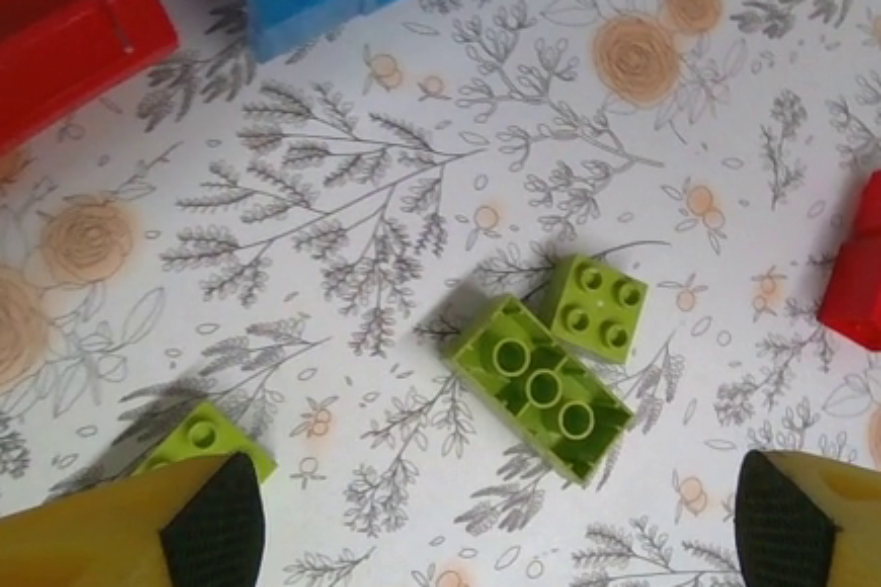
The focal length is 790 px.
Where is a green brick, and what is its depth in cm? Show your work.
Position in the image: (513, 363)
Edges: (474, 324), (606, 452)
Apparent span = √((606 − 474)² + (452 − 324)²) = 184 px
Physical span ≈ 6.5 cm
Distance = focal length × physical span / apparent span = 790 × 6.5 / 184 = 27.9 cm
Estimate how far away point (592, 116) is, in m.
0.32
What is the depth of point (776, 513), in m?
0.08
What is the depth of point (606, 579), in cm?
29.0
